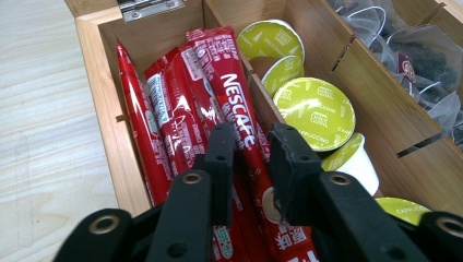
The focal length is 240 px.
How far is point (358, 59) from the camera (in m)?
0.142
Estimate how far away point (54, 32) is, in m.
0.236
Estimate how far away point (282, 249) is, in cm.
7.8
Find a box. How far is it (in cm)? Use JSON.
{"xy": [419, 174], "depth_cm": 13.2}
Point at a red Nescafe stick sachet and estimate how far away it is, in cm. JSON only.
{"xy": [149, 140], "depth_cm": 10.4}
